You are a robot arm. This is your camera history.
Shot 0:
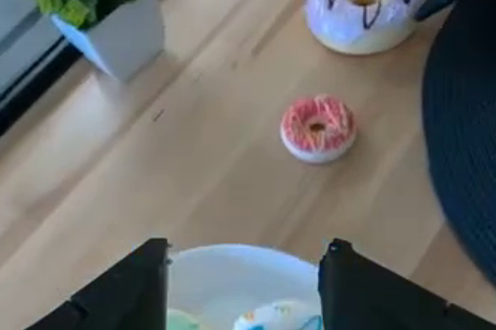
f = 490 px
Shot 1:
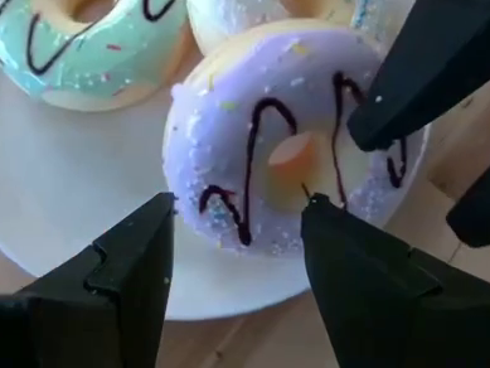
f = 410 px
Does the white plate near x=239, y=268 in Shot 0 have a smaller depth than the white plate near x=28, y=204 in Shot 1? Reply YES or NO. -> NO.
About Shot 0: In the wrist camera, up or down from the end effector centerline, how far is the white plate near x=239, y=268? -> Down: 9.4 cm.
